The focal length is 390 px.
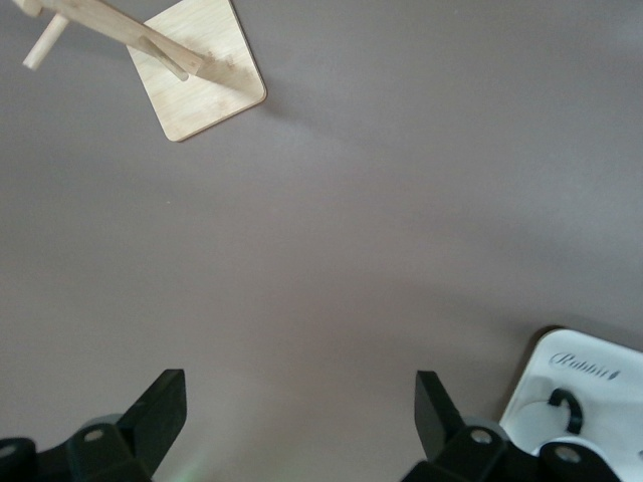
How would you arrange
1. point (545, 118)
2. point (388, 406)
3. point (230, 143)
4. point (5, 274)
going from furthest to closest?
point (5, 274), point (388, 406), point (230, 143), point (545, 118)

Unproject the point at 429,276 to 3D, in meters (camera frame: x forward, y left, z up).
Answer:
(0.543, -0.146, -0.044)

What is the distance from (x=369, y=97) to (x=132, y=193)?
1.251 feet

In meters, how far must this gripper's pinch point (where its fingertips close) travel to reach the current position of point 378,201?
0.40

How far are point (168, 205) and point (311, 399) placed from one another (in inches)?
14.67

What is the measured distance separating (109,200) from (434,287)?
0.51 meters

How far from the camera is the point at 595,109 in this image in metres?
0.47

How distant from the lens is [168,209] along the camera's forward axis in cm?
59.0

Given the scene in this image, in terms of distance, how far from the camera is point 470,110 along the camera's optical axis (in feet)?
1.62

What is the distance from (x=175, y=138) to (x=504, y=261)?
0.49 meters

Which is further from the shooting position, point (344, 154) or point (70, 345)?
point (70, 345)

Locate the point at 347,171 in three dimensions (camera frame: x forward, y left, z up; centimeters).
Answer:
(53.5, -3.1, 10.2)

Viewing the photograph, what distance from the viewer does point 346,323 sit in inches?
22.71

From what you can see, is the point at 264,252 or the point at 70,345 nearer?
the point at 264,252

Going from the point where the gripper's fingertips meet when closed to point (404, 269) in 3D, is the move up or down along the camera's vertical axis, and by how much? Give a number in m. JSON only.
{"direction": "up", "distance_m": 0.028}

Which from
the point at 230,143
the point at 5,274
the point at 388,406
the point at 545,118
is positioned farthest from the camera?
the point at 5,274

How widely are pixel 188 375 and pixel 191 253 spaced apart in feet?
0.68

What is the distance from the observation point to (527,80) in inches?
18.77

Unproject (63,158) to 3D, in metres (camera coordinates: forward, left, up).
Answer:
(0.603, 0.407, 0.136)

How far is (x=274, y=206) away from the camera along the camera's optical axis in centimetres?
56.1

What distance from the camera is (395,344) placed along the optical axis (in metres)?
0.57

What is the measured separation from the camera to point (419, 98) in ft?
1.65

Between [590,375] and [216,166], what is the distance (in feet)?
1.97

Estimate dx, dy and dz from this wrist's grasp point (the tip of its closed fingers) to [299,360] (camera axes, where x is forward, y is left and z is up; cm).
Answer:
(43.7, 2.8, -11.7)

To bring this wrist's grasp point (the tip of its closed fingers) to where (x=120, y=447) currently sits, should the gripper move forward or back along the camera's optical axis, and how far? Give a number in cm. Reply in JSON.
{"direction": "back", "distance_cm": 6.1}

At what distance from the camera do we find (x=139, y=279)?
621mm

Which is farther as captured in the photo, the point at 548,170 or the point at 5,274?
the point at 5,274
